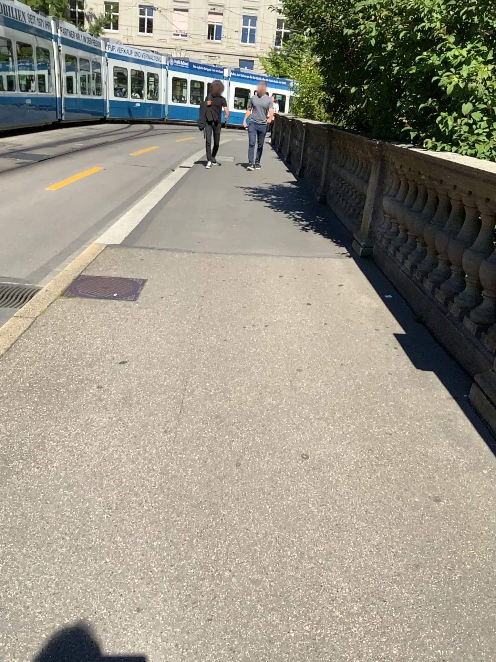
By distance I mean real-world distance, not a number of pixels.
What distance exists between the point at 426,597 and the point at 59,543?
1138 mm

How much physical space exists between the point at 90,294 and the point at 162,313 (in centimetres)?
61

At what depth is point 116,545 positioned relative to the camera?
1747mm

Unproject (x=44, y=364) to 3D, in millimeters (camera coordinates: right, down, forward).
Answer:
(-1062, 184, 2850)

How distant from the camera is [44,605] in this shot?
1.53 m

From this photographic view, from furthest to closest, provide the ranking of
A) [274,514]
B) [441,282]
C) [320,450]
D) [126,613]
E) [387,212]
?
[387,212] > [441,282] > [320,450] > [274,514] > [126,613]

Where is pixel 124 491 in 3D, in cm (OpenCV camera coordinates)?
(-45, 59, 199)

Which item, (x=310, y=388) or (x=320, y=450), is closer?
(x=320, y=450)

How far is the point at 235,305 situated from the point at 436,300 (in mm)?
1338

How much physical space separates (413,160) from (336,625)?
339 cm

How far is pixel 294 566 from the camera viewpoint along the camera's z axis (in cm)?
171

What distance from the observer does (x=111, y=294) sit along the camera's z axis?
384cm

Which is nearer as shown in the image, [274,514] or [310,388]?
[274,514]

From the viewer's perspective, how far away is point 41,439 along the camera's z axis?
2250 millimetres

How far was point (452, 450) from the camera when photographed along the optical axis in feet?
7.72

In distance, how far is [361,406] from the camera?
266 centimetres

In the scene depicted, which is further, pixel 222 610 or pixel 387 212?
pixel 387 212

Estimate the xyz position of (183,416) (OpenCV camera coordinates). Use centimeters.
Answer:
(-30, 39, 249)

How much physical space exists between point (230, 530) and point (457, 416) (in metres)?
1.33

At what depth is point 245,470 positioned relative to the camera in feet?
7.04

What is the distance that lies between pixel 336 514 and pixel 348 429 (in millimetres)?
580

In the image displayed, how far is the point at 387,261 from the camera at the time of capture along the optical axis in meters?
4.69

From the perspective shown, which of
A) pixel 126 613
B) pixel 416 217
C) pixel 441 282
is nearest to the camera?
pixel 126 613
